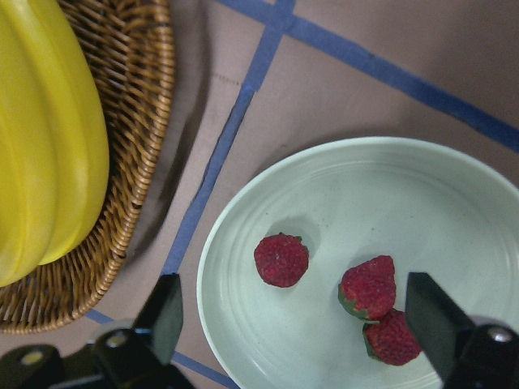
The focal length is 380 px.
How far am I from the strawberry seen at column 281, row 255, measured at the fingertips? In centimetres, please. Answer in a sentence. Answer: From the fingertips, the distance to the strawberry seen at column 281, row 255 comes to 4.7 cm.
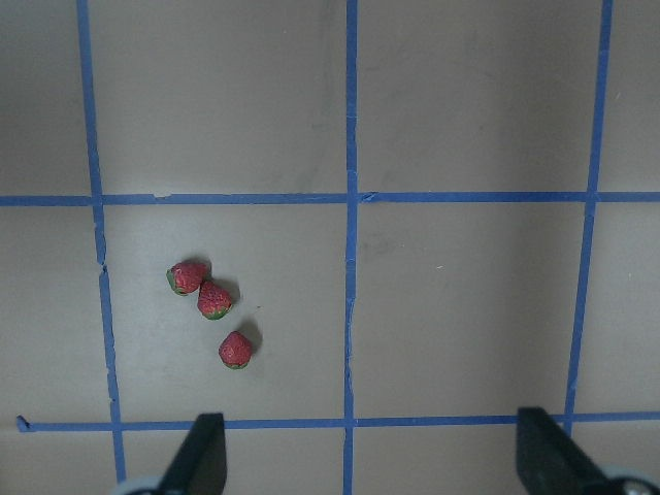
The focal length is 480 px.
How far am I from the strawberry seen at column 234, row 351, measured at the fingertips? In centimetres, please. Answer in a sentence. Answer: From the fingertips, the distance to the strawberry seen at column 234, row 351 comes to 31.9 cm.
